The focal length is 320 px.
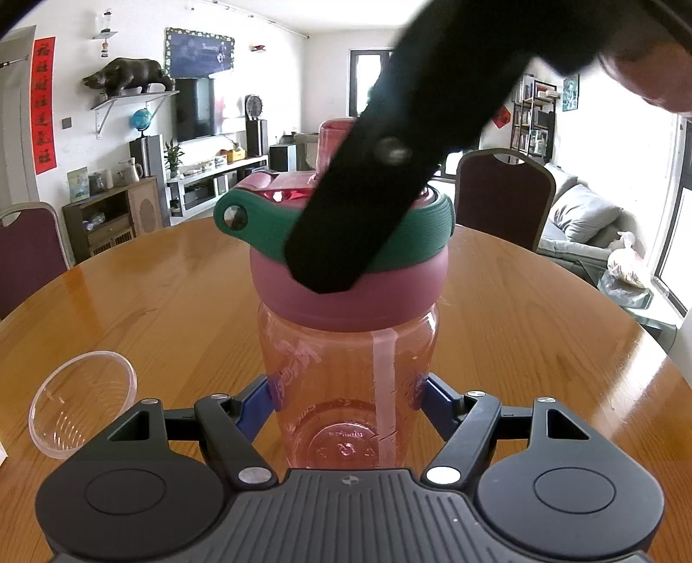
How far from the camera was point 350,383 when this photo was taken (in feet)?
0.323

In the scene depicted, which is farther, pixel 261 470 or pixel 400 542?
pixel 261 470

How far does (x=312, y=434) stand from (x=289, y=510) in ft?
0.209

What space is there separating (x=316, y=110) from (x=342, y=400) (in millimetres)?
6170

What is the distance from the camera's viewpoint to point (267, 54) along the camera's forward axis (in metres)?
3.966

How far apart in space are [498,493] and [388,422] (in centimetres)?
5.9

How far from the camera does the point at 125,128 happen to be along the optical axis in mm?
2486

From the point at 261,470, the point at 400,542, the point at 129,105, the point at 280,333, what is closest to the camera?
the point at 400,542

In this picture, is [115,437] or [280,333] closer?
[115,437]

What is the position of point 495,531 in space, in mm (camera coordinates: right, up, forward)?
(25, -38, 42)

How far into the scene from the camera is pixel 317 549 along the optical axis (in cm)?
4.1

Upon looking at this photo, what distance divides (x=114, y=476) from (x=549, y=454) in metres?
0.097

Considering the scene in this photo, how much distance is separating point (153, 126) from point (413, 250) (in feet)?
13.699

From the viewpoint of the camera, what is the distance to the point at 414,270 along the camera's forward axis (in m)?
0.083

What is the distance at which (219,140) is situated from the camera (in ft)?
12.614

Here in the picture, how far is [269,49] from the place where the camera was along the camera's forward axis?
12.984 feet

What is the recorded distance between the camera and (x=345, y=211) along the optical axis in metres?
0.068

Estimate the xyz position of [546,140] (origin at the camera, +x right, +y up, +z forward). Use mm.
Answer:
(3072, 2554, 3877)

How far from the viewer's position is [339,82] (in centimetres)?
481.0

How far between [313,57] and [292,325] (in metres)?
6.476

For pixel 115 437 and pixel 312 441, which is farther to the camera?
pixel 312 441

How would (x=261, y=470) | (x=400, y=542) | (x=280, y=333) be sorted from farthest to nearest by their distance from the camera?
(x=280, y=333) → (x=261, y=470) → (x=400, y=542)

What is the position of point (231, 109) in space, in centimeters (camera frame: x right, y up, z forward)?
(-161.7, 276.1, 381.3)
